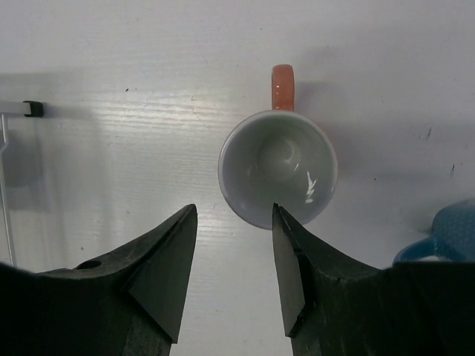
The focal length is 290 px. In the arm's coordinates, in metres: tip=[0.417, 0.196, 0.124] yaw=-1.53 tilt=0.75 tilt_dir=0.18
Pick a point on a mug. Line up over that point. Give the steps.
Mug: pixel (277, 159)
Spot straight below the gripper: (240, 201)
Error right in the image ≈ 0.020 m
Error up in the image ≈ 0.019 m
Image right, in the arm's axes = (cos(yaw), sin(yaw)) = (cos(-1.53), sin(-1.53)) = (0.041, -0.999)
Image up, in the arm's axes = (-sin(yaw), cos(yaw)) = (0.999, 0.041)
Move = error right × image right + error up × image up = 0.020 × (0.041, -0.999) + 0.019 × (0.999, 0.041) = (0.020, -0.019) m
New position = tip + move = (0.417, 0.196) + (0.020, -0.019) = (0.437, 0.177) m
Distance to move = √(0.020² + (-0.019)²) = 0.028 m
Lined up already (within 0.02 m)? 0.028 ≥ 0.02, so no
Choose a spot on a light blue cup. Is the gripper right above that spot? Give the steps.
Light blue cup: pixel (450, 242)
Spot straight below the gripper: (240, 201)
Error right in the image ≈ 0.141 m
Error up in the image ≈ -0.034 m
Image right, in the arm's axes = (cos(yaw), sin(yaw)) = (cos(-1.53), sin(-1.53)) = (0.041, -0.999)
Image up, in the arm's axes = (-sin(yaw), cos(yaw)) = (0.999, 0.041)
Move = error right × image right + error up × image up = 0.141 × (0.041, -0.999) + (-0.034) × (0.999, 0.041) = (-0.028, -0.142) m
New position = tip + move = (0.417, 0.196) + (-0.028, -0.142) = (0.389, 0.054) m
Distance to move = √((-0.028)² + (-0.142)²) = 0.145 m
Lined up (within 0.02 m)? 0.145 ≥ 0.02, so no
